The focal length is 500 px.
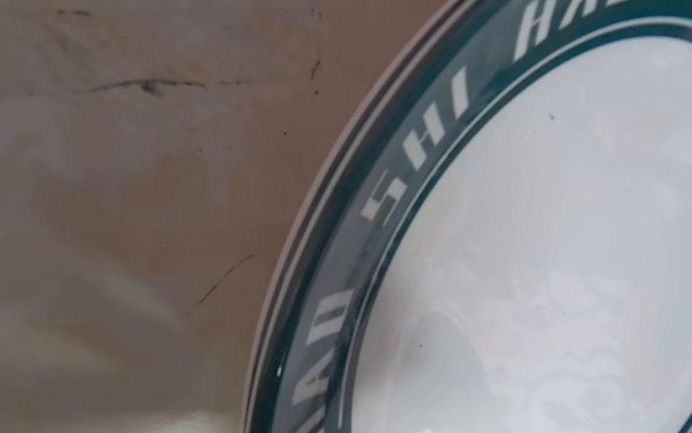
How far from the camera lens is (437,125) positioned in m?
0.09

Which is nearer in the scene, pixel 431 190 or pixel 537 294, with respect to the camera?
pixel 431 190

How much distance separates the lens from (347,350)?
9.8cm

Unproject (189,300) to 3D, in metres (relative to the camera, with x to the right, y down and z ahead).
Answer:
(-0.032, 0.016, 0.102)

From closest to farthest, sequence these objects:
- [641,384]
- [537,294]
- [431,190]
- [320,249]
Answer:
[320,249], [431,190], [537,294], [641,384]

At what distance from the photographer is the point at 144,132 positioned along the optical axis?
89 mm

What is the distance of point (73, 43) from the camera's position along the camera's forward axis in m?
0.08

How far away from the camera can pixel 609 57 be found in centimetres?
10.8

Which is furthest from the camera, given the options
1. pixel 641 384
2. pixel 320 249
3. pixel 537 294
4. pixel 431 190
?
pixel 641 384

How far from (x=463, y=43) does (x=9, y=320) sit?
0.09 meters

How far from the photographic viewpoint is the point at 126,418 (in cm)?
10.4

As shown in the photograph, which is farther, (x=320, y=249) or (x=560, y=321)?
(x=560, y=321)

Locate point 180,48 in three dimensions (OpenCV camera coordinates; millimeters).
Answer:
(-29, -27, 88)

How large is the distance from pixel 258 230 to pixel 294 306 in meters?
0.03

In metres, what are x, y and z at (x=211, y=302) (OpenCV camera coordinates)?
(-0.028, 0.017, 0.104)

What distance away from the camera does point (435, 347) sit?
11.6cm

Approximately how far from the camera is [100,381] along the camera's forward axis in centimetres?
9.9

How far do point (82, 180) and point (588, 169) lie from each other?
10.8 centimetres

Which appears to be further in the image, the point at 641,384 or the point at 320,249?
the point at 641,384

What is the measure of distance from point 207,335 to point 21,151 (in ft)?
0.15

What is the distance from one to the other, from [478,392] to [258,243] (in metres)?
0.07

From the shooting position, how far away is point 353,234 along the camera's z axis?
0.266ft
